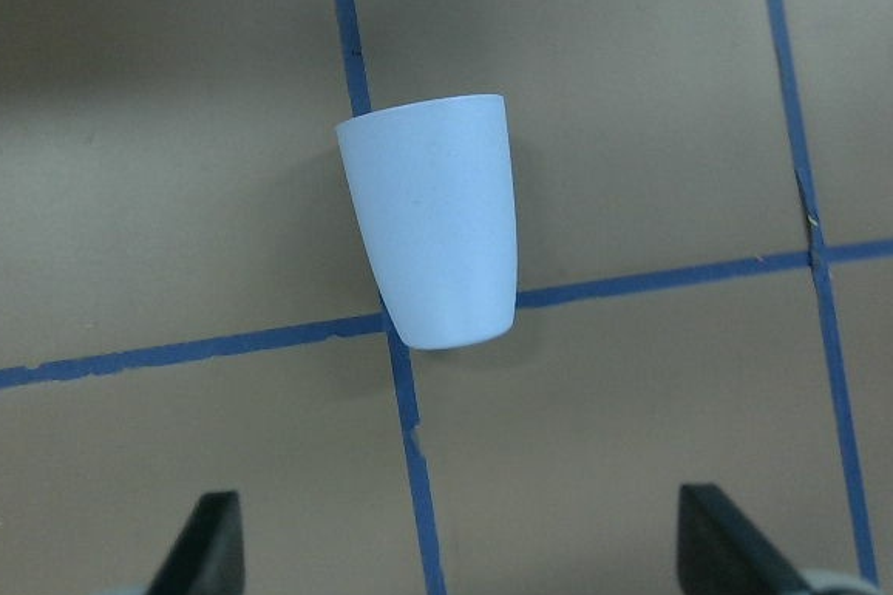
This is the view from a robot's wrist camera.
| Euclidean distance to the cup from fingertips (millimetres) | 163 |
